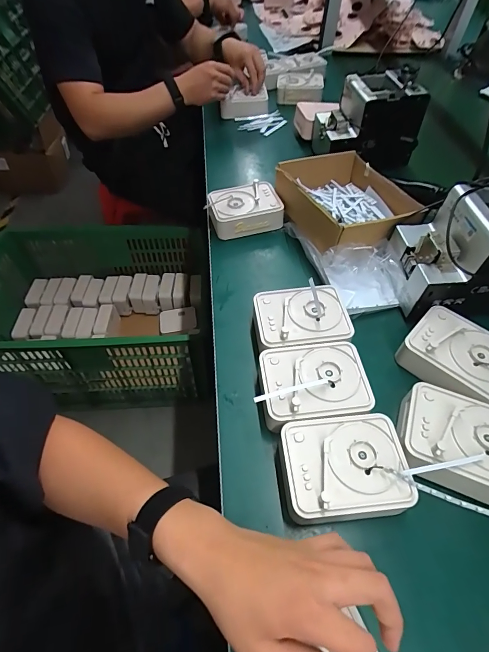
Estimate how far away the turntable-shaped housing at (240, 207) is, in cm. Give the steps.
Edge pixels: (210, 219), (282, 201)
Real size ≈ 13.9 cm
Size in pixels = √((282 − 210)² + (219 − 201)²) = 74 px
Focal length ≈ 350 px
Distance = focal length × real size / size in pixels = 350 × 13.9 / 74 = 65.7 cm
